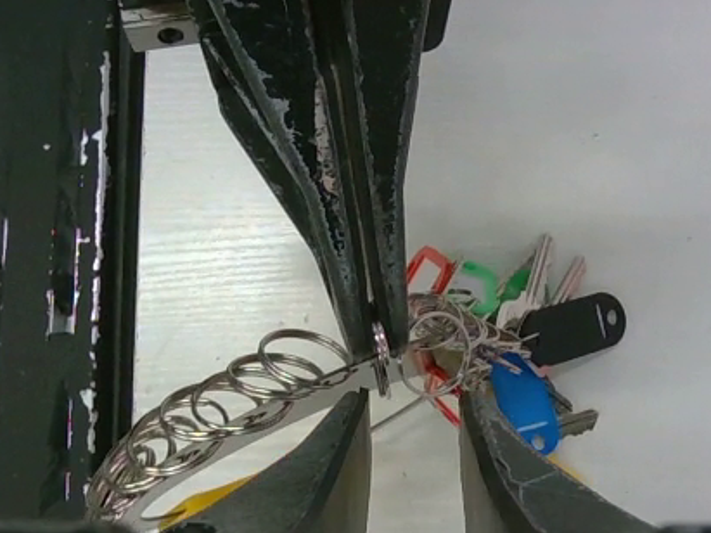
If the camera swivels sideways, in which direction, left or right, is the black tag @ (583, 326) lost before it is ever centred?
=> Left
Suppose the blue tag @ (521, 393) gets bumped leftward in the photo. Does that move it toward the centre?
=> Yes
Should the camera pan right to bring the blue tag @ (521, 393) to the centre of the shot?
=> Yes
